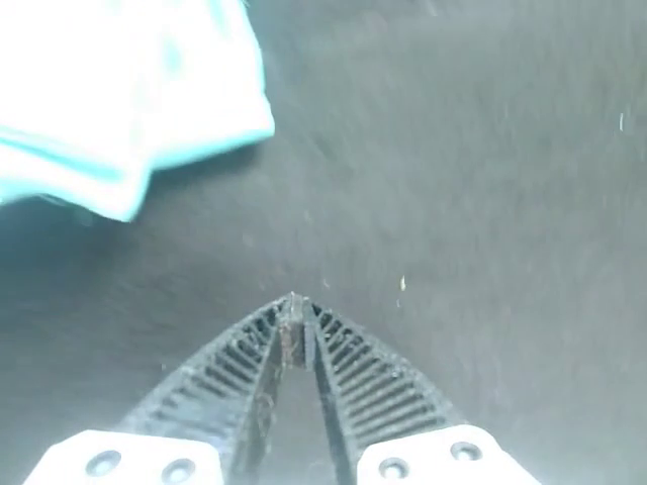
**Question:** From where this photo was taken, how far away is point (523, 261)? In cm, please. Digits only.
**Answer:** 18.0

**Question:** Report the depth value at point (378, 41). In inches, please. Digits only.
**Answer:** 7.1

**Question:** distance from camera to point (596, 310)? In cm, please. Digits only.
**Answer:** 18.2

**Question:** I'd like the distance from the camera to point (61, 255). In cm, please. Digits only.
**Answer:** 16.7

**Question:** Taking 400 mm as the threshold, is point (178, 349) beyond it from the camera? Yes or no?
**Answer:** No

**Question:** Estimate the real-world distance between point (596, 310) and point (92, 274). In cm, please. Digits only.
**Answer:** 19.3

